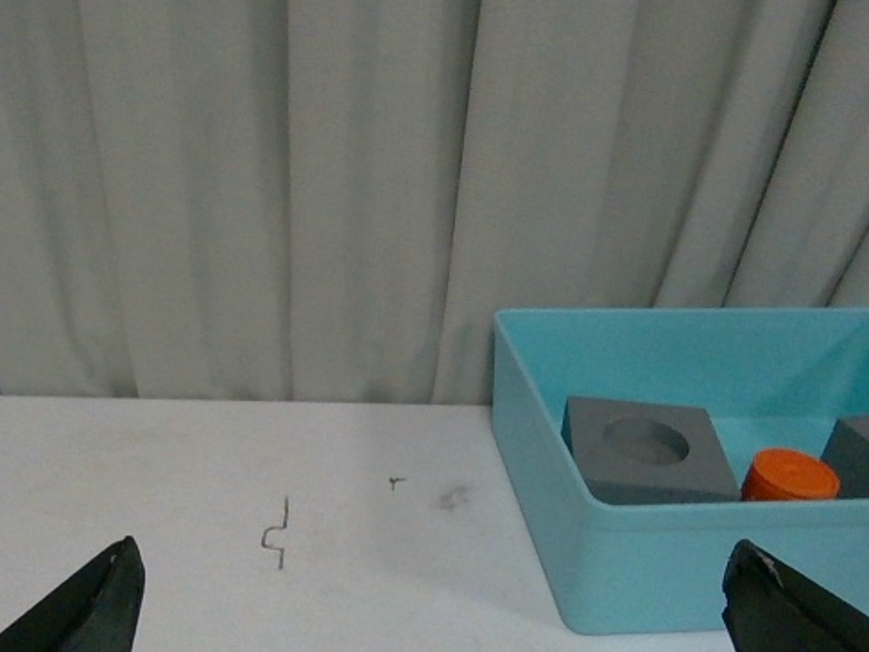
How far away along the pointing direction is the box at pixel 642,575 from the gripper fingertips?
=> 20.4 cm.
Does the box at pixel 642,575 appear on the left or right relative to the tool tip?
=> Right.
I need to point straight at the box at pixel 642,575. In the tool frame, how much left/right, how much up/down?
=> Right 14.5 cm, down 20.3 cm.
